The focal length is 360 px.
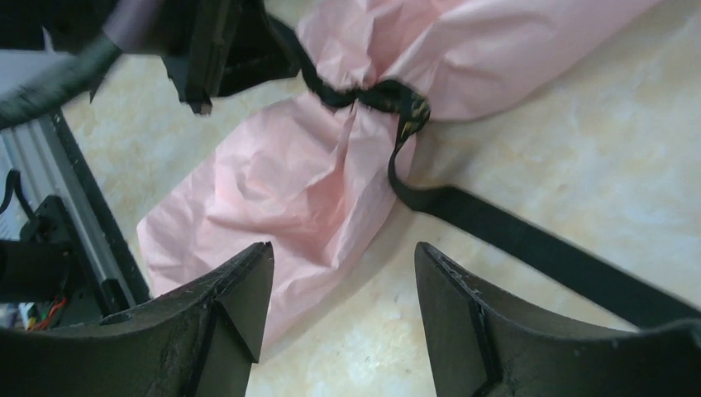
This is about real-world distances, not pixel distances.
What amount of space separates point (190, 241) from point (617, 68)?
0.31m

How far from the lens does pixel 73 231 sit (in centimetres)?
39.8

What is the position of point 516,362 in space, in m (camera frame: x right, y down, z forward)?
(0.028, 0.028, 0.061)

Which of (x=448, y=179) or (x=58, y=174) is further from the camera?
(x=58, y=174)

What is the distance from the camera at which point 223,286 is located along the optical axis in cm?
9.6

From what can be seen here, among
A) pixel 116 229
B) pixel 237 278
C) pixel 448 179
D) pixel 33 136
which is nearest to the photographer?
pixel 237 278

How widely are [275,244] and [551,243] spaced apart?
17.1 cm

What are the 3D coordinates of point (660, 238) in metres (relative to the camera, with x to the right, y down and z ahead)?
(0.171, 0.021, 0.195)

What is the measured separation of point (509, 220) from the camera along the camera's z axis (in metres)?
0.23

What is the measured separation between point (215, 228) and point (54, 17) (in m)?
0.15

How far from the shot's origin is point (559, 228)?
215 millimetres

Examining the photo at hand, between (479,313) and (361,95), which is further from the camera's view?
(361,95)

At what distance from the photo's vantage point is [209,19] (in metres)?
0.17

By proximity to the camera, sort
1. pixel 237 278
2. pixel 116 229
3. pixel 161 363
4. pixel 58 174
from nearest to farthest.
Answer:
pixel 161 363 < pixel 237 278 < pixel 116 229 < pixel 58 174

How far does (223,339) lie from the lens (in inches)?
3.59

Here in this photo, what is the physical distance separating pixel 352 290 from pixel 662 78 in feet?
0.77

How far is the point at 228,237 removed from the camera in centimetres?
25.6

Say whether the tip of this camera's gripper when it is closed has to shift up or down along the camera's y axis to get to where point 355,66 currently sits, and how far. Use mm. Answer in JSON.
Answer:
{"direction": "up", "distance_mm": 98}

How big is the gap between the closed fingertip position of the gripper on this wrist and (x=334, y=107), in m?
0.10

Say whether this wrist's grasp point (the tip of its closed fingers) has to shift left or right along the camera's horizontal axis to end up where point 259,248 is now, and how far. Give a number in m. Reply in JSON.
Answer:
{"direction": "left", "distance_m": 0.030}

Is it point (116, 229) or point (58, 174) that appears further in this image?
point (58, 174)

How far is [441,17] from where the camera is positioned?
0.18 metres

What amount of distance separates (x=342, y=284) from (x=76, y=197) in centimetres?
36.2

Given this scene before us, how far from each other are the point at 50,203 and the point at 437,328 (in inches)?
19.28

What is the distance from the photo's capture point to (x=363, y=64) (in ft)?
0.67

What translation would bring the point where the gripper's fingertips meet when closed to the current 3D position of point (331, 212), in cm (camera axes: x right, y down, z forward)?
(-0.9, -1.3, 8.9)

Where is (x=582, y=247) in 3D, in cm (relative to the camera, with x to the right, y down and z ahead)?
(13.6, 2.8, 20.8)
